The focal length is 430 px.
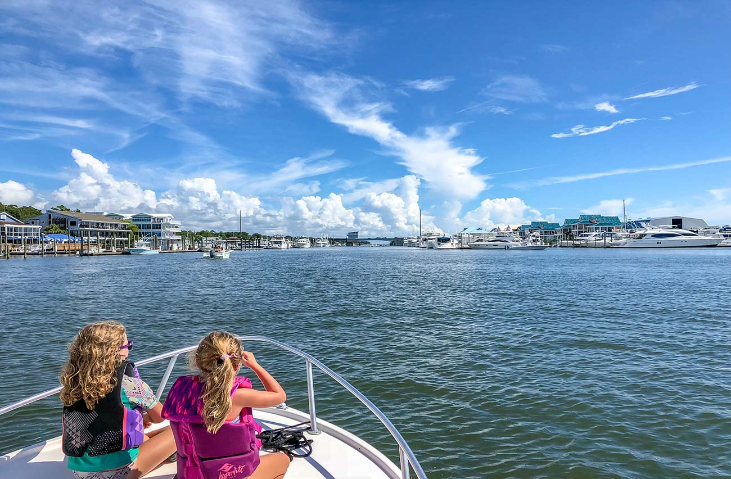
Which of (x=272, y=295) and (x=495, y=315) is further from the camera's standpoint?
(x=272, y=295)

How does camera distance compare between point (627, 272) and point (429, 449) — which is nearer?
point (429, 449)

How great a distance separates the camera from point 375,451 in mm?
4887

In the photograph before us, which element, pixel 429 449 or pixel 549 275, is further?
pixel 549 275

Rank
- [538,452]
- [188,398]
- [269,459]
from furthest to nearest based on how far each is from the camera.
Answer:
1. [538,452]
2. [269,459]
3. [188,398]

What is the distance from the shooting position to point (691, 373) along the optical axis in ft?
40.2

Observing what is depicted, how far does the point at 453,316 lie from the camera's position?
22266 millimetres

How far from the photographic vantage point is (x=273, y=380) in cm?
393

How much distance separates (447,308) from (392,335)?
332 inches

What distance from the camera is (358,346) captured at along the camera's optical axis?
15.7 m

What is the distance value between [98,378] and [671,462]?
9006 millimetres

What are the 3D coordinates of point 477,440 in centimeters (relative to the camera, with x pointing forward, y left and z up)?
(838, -217, -390)

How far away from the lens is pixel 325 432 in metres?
5.38

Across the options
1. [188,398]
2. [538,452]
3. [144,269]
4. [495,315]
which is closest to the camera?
[188,398]

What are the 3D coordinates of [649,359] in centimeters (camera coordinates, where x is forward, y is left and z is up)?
(1354, -888, -376)

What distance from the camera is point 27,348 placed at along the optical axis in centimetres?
1569

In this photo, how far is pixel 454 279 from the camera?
44875 millimetres

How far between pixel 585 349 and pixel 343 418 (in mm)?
9580

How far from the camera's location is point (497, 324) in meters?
19.8

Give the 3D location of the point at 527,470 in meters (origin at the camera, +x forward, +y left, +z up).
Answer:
(7.32, -2.74, -3.91)

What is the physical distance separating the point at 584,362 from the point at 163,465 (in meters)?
12.6

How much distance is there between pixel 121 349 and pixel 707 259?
93829 millimetres

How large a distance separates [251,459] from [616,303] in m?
27.3
